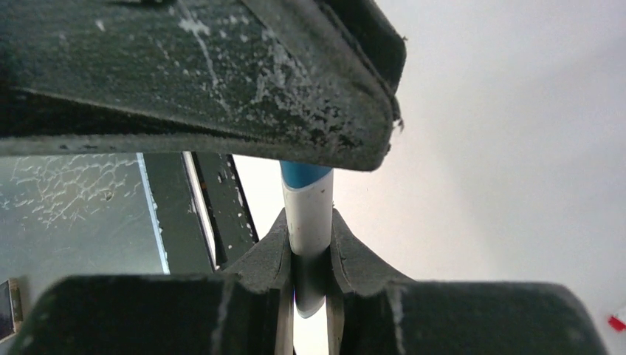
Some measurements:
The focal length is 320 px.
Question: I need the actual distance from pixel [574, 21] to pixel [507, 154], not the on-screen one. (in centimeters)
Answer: 14.5 cm

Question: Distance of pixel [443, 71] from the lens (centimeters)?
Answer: 33.4 cm

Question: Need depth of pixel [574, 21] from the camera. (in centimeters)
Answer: 30.5 cm

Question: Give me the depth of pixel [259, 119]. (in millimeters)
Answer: 52 mm

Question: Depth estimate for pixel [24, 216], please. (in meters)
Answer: 0.477 m

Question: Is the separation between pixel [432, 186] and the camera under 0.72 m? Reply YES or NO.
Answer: YES

